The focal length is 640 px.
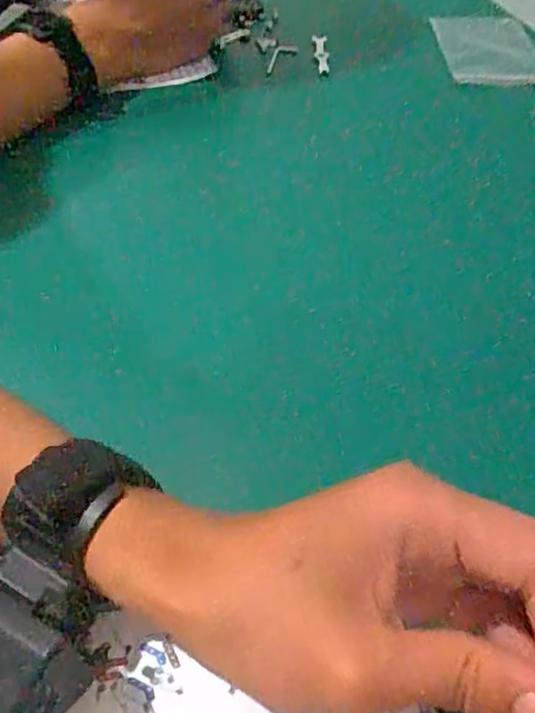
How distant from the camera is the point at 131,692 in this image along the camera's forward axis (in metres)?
0.244

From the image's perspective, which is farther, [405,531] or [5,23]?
[5,23]

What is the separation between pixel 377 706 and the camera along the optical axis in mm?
177

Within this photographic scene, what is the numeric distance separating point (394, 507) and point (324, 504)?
0.075 ft

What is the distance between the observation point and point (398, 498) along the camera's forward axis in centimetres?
19.1

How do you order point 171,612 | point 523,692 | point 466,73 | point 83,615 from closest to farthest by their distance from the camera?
1. point 523,692
2. point 171,612
3. point 83,615
4. point 466,73

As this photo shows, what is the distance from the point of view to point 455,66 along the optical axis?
1.840ft

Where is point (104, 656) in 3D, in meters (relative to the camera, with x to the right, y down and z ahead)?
(-0.064, 0.117, 0.251)

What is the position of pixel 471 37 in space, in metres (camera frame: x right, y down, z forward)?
(0.189, -0.296, 0.582)

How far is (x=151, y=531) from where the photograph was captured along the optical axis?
0.722 feet

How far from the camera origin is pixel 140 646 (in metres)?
0.254

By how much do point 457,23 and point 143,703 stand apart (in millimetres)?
621

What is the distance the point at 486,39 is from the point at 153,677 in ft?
1.928

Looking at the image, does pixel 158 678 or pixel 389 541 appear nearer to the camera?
pixel 389 541

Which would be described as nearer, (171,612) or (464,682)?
(464,682)

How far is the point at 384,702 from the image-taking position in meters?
0.177

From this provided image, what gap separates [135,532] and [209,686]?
73mm

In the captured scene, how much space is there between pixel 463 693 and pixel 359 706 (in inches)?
1.14

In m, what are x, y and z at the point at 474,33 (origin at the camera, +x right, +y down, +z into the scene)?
(0.193, -0.301, 0.586)

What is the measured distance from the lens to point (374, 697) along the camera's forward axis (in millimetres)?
176

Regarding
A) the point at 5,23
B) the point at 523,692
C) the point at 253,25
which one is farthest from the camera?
the point at 253,25

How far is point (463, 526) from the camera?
18.3 centimetres

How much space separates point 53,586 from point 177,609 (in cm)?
5.5
